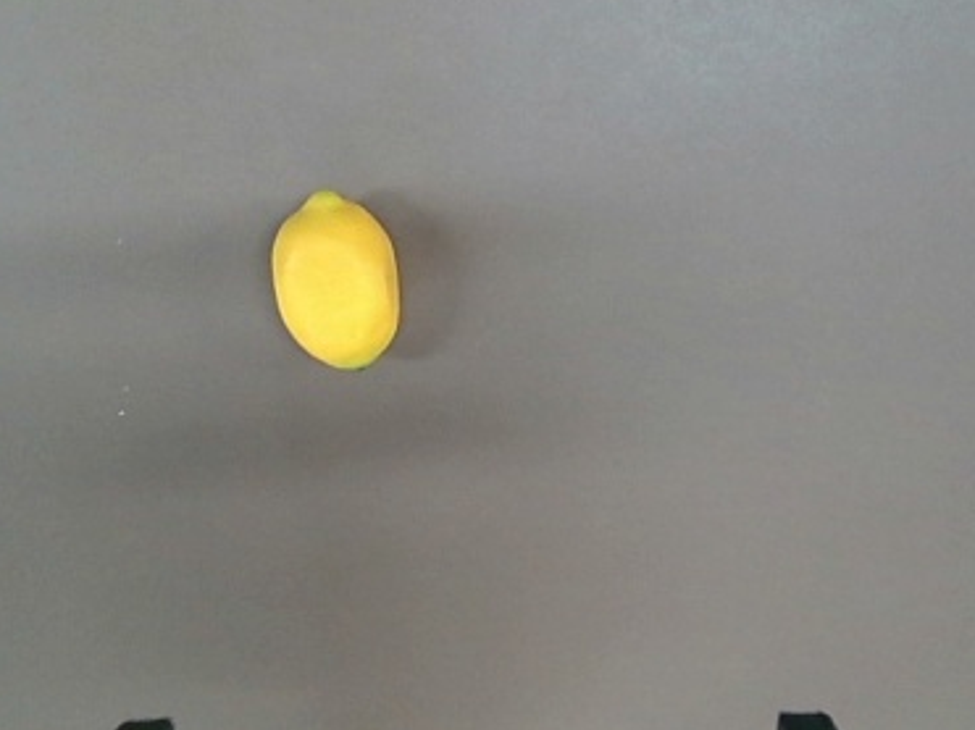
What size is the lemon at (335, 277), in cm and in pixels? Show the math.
True span ~ 8.7 cm
Opposite edges: (335, 193), (335, 366)
Span in the image = 366 - 193 = 173 px
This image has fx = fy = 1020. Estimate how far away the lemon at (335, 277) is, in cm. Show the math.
Distance = focal length * true span / span in the image = 1020 * 8.7 / 173 = 51.3 cm
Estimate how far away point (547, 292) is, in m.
0.550
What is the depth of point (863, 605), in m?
0.594
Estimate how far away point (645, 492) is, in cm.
57.8
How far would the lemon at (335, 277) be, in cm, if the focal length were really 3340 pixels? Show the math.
Distance = focal length * true span / span in the image = 3340 * 8.7 / 173 = 168.0 cm
